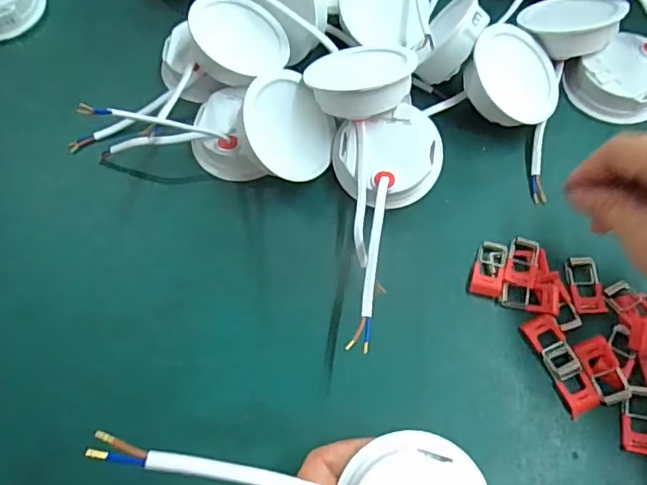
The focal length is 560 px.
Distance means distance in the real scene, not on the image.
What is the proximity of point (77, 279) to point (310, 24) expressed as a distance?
0.769 ft

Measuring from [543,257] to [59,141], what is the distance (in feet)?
1.139

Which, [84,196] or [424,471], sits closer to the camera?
[424,471]

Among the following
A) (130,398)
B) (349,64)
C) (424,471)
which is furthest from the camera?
(349,64)

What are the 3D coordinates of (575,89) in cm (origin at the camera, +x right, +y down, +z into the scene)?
(18.4, -11.1, 40.7)

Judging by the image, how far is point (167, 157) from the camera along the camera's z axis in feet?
1.306

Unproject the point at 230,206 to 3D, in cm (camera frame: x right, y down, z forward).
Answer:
(-6.4, -2.5, 38.3)

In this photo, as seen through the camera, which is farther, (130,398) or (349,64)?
(349,64)

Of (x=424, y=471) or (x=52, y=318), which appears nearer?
(x=424, y=471)

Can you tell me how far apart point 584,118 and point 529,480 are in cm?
25.2

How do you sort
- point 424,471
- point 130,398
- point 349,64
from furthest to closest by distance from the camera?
point 349,64 > point 130,398 > point 424,471

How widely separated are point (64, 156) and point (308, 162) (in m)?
0.182

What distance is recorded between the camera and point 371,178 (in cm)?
35.3

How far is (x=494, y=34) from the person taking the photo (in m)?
0.379

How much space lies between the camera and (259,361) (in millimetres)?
337

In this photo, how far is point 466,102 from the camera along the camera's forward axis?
1.291 feet

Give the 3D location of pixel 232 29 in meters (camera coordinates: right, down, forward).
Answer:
(-0.063, -0.147, 0.386)

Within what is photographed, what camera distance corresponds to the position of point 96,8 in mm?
467

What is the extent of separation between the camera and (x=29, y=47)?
0.452 metres

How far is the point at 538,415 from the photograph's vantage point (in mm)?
316

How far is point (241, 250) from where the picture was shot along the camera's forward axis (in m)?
0.370

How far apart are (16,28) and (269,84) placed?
245mm

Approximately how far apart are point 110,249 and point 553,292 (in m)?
0.288
